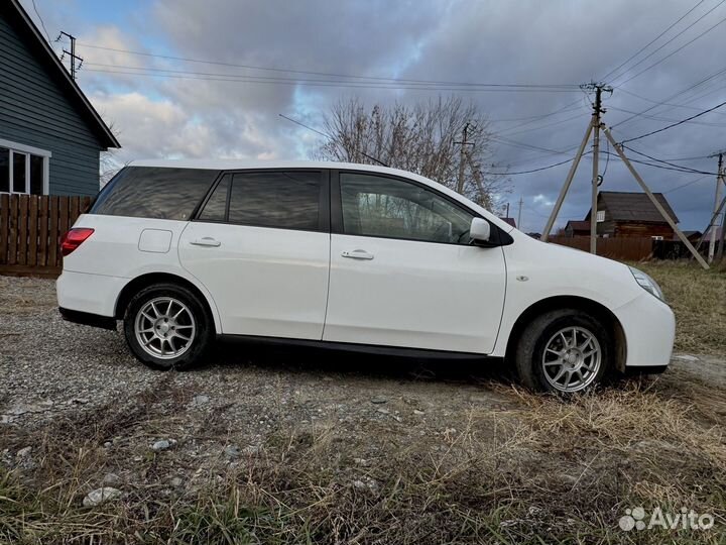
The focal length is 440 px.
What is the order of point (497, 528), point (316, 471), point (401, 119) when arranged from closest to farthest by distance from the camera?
point (497, 528) < point (316, 471) < point (401, 119)

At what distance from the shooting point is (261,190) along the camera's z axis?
11.9 ft

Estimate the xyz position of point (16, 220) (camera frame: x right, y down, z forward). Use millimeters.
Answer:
(-6851, -1027, 8664)

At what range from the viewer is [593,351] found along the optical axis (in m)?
3.29

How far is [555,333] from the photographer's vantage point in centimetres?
325

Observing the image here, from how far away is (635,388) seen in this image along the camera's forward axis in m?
3.39

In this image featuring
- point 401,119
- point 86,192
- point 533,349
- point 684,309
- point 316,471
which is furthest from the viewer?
point 401,119

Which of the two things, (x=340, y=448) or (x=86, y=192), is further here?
(x=86, y=192)

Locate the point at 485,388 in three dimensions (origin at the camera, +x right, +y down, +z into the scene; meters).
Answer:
(0.99, 0.93, 3.54)

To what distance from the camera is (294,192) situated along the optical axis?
3.60 meters

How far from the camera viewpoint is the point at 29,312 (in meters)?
5.60

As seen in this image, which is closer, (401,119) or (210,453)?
(210,453)

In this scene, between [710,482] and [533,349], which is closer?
[710,482]

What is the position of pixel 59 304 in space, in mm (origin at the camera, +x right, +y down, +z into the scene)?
(-2582, 271, 3732)

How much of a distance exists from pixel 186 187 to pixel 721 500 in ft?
13.1

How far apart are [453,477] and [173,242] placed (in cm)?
270

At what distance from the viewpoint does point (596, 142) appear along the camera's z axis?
20.4 metres

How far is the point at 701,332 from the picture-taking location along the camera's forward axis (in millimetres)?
6055

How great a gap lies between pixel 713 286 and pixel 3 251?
17019mm

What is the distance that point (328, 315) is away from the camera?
11.1 feet

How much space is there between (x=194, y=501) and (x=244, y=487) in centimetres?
22

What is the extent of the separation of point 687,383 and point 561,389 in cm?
155

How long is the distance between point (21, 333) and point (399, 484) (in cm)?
444
